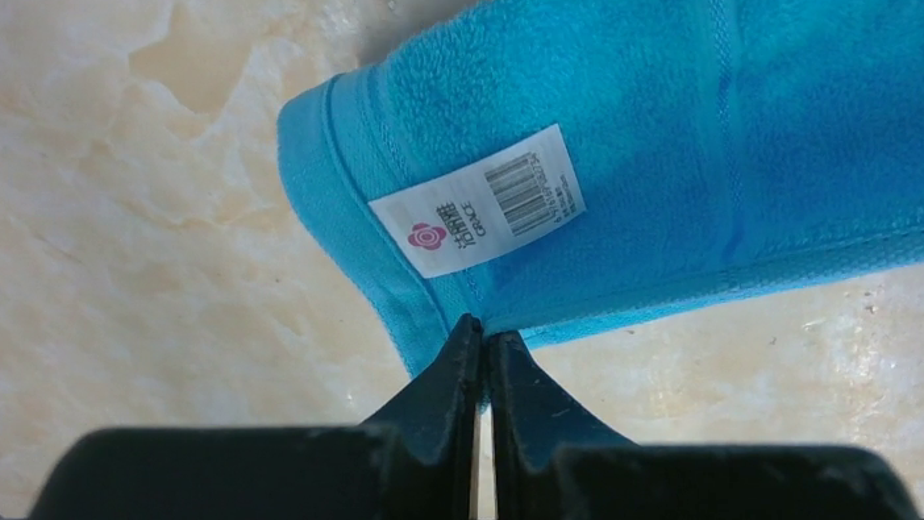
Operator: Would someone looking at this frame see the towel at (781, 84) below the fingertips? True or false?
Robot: false
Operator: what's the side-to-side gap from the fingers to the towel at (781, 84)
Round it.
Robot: right: 7 cm
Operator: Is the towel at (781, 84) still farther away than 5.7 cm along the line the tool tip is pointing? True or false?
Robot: false
